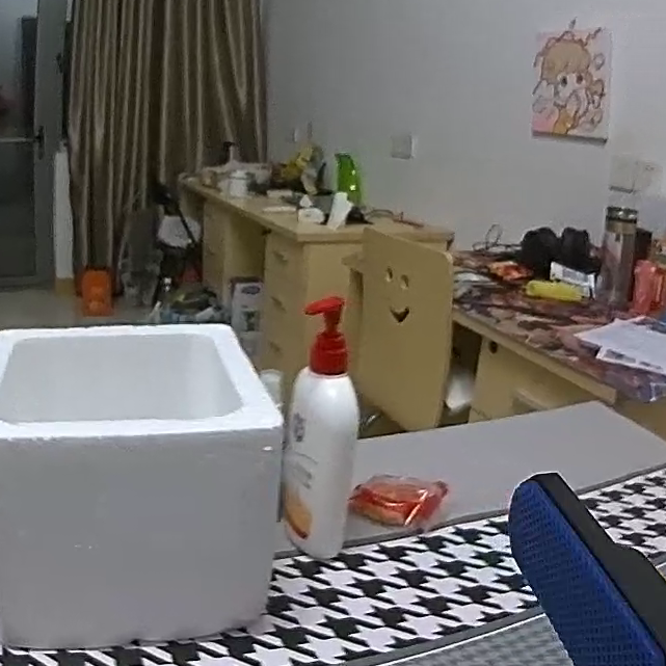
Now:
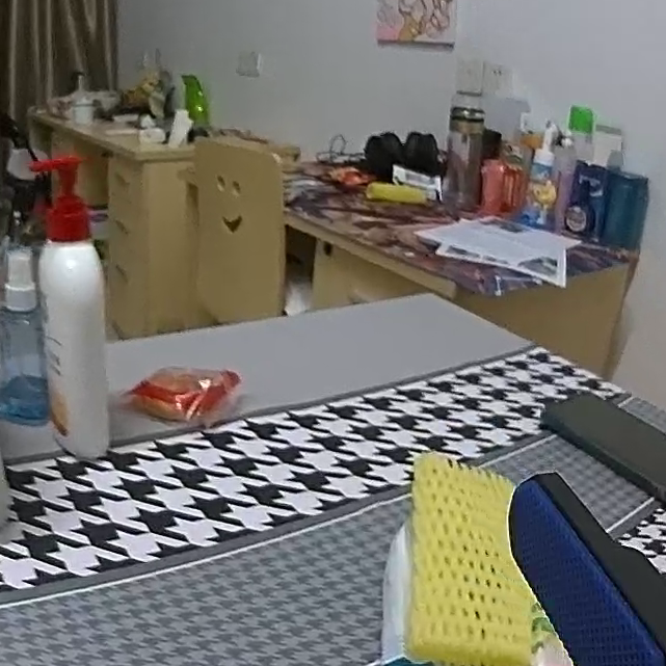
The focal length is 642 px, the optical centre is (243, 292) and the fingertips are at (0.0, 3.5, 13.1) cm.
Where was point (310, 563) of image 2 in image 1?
[517, 654]
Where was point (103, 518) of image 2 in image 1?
[343, 614]
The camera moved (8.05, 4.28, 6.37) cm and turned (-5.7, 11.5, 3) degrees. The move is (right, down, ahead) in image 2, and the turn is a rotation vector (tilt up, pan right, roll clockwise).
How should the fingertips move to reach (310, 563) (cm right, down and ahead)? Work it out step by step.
Match in image 1: (517, 654)
Lens distortion: too large to triangulate
Depth: about 33.6 cm
Right of the camera: about 3.7 cm
Down from the camera: about 15.2 cm
From the fingertips = (right, down, depth) - fingertips = (3.7, 15.2, 33.6) - (0.0, 3.5, 13.1) = (3.7, 11.7, 20.5) cm
Is that point where the fingertips would close? no
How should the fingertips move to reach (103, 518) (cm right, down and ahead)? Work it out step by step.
Match in image 1: (343, 614)
Lens distortion: too large to triangulate
Depth: about 36.2 cm
Right of the camera: about -8.4 cm
Down from the camera: about 13.6 cm
From the fingertips = (right, down, depth) - fingertips = (-8.4, 13.6, 36.2) - (0.0, 3.5, 13.1) = (-8.4, 10.1, 23.1) cm
Is that point where the fingertips would close? no
